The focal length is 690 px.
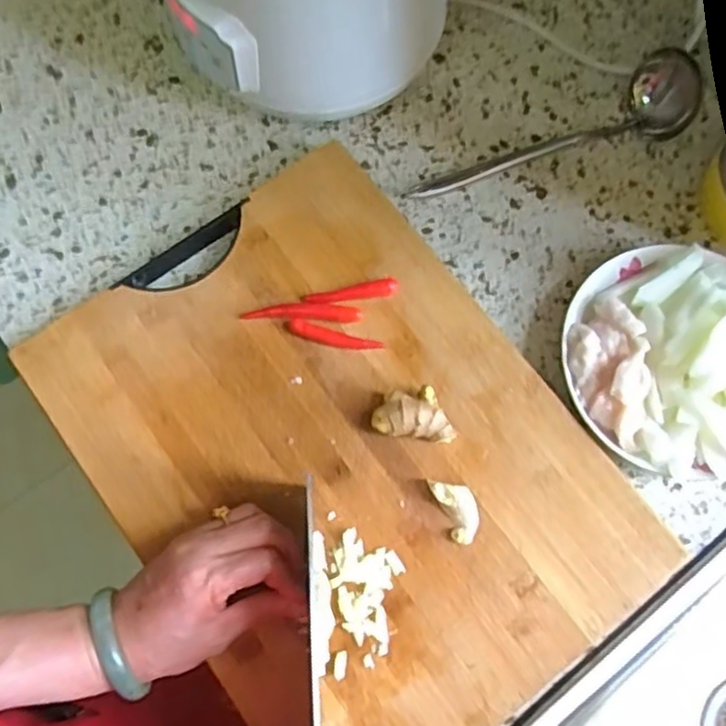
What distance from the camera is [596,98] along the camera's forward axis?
57.7cm

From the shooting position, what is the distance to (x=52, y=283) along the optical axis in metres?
0.537

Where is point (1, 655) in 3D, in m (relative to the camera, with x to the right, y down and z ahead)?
(-0.190, 0.154, 0.363)

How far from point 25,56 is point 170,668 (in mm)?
509

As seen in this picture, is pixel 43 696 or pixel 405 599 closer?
pixel 43 696

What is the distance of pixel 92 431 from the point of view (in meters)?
0.483

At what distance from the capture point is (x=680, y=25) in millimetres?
562

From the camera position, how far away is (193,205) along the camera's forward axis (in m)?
0.555

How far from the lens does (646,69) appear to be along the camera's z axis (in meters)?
0.543

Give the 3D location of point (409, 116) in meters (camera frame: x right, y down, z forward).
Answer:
(0.039, -0.205, 0.575)

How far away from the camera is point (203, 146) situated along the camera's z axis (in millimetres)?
568

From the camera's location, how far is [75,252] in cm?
54.0

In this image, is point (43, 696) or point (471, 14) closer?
point (43, 696)

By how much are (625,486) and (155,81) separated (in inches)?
19.40

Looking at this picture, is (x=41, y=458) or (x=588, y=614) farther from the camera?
(x=41, y=458)

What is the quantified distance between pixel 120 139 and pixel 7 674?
0.402 metres

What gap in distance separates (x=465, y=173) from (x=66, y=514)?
96.3 cm

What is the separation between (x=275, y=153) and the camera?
56.8 centimetres

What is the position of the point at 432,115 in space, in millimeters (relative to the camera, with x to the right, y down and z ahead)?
(58, -206, 575)

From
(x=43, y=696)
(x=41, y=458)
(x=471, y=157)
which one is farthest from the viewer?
(x=41, y=458)

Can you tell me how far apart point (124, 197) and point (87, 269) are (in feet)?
0.221

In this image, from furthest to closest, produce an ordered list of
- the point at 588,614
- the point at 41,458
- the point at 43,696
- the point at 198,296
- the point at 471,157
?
the point at 41,458 > the point at 471,157 > the point at 198,296 > the point at 588,614 > the point at 43,696

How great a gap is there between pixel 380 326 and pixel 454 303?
0.056 m
